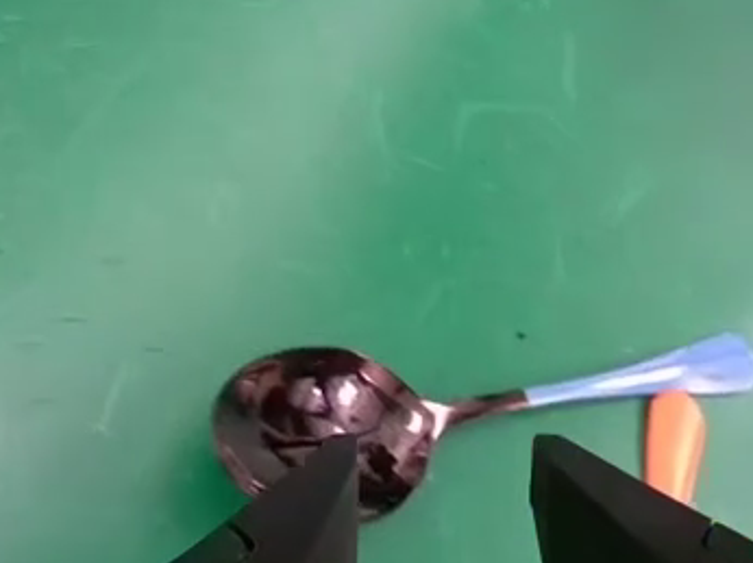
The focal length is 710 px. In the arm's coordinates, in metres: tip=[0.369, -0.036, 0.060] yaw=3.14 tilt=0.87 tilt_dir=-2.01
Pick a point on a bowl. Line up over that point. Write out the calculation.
Bowl: pixel (321, 411)
Spot straight below the gripper: (312, 522)
Offset right in the picture ≈ -0.011 m
Offset up in the picture ≈ 0.015 m
Picture right, in the arm's axes = (cos(yaw), sin(yaw)) = (cos(3.14), sin(3.14)) = (-1.000, 0.002)
Picture up, in the arm's axes = (-sin(yaw), cos(yaw)) = (-0.002, -1.000)
Move = offset right × picture right + offset up × picture up = -0.011 × (-1.000, 0.002) + 0.015 × (-0.002, -1.000) = (0.011, -0.015) m
Goal = tip + move = (0.369, -0.036) + (0.011, -0.015) = (0.380, -0.051) m
Distance to move = √(0.011² + (-0.015)²) = 0.019 m
Lined up already (within 0.02 m)? 0.019 < 0.02, so yes
